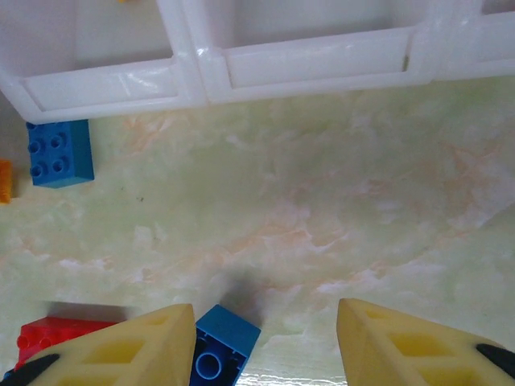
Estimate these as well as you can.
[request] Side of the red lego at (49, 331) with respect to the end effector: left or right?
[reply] left
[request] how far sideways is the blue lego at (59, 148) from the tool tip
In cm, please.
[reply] left 13.1 cm
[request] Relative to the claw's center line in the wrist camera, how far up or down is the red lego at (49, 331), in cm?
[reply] down 8.8 cm
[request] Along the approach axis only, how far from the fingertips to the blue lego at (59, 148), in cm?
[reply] around 12.6 cm
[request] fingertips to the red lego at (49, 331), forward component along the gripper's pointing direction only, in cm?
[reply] around 7.1 cm
